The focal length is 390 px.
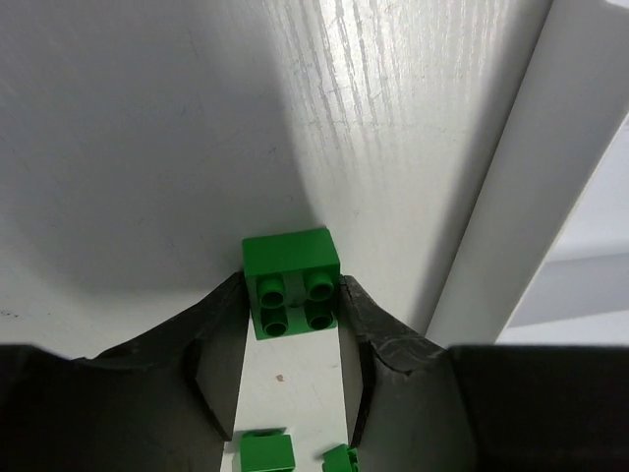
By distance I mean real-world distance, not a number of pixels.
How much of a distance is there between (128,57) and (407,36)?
7.3 cm

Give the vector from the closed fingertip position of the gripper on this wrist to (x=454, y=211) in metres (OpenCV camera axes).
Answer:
(0.063, -0.028, 0.000)

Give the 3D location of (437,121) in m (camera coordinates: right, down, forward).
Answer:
(0.042, -0.038, 0.123)

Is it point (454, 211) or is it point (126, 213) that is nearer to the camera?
point (126, 213)

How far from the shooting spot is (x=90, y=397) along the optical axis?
0.048 meters

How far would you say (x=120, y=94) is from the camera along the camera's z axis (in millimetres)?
100

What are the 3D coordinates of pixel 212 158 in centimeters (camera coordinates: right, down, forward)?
(-2.8, -2.4, 11.6)

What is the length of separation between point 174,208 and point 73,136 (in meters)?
0.034

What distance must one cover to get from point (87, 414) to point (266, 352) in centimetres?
14.0

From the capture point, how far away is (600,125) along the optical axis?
9.6cm

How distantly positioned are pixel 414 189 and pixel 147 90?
9.1 centimetres

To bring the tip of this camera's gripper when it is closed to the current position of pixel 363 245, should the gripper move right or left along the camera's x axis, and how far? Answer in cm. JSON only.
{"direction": "right", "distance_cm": 2.7}

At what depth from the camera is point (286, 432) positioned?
9.58 inches

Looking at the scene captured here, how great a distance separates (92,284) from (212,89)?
0.084m

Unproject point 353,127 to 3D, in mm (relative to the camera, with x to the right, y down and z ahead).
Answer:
(14, -34, 118)

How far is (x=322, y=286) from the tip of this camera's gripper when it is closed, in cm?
1.8

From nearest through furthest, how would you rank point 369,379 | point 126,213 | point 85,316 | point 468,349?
point 468,349
point 369,379
point 126,213
point 85,316

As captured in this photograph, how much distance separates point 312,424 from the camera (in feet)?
0.796

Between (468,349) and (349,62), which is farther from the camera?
(349,62)

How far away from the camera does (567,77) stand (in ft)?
0.344

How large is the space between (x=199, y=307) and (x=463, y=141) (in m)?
0.100

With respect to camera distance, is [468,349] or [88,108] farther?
[88,108]

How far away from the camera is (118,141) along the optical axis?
10.7 centimetres

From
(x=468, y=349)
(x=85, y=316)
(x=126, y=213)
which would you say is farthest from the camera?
(x=85, y=316)

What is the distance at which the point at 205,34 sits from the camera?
0.095m

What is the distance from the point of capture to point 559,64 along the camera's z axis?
106mm

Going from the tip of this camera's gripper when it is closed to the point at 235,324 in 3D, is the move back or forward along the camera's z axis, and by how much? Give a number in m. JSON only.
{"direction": "back", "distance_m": 0.029}
